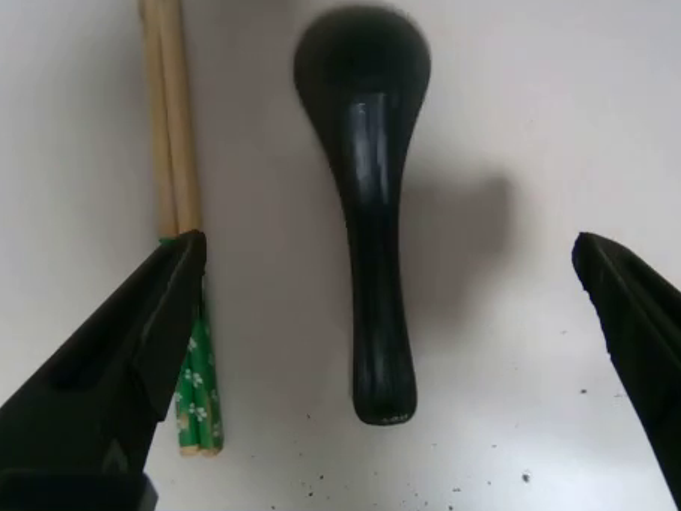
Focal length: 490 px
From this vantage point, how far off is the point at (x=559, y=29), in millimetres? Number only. 172
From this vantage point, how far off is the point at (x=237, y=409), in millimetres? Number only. 180
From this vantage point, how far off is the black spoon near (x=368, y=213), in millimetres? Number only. 163
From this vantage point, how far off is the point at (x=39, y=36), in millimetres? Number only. 176
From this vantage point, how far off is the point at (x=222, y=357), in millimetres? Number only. 179
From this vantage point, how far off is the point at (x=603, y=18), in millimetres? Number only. 172
